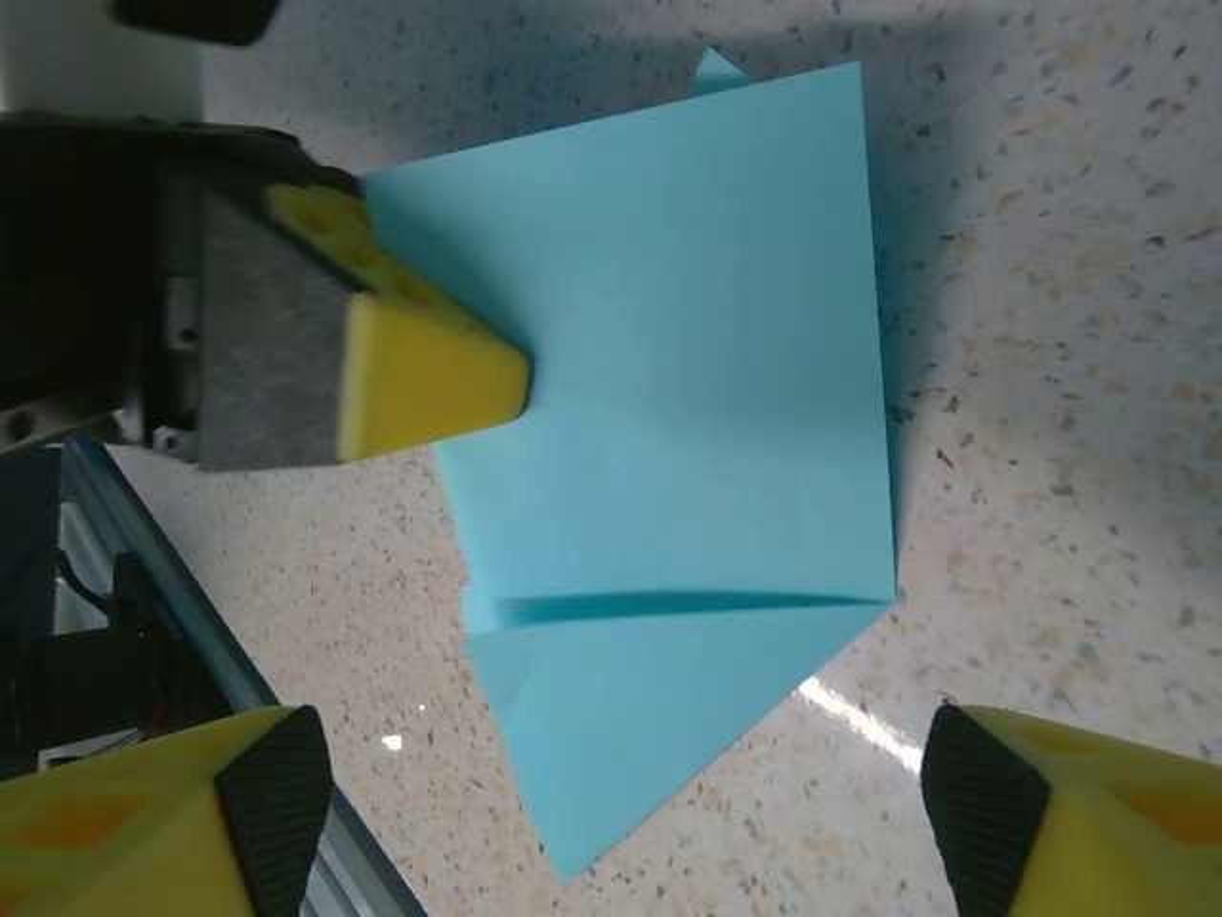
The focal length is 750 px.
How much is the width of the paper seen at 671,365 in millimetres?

about 97 millimetres

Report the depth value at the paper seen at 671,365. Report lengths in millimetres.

about 150 millimetres

